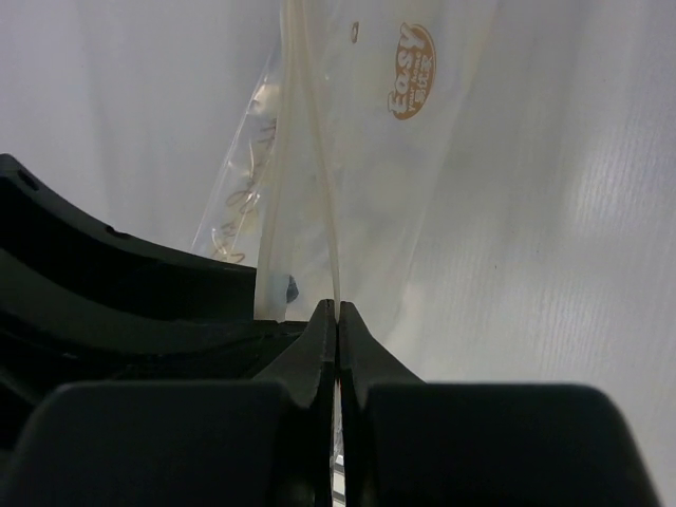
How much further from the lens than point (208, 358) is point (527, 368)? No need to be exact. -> 113 mm.
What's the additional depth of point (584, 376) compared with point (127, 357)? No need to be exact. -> 120 mm.
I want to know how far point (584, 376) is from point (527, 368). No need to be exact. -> 29 mm.
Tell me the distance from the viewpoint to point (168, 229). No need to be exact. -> 337 mm.
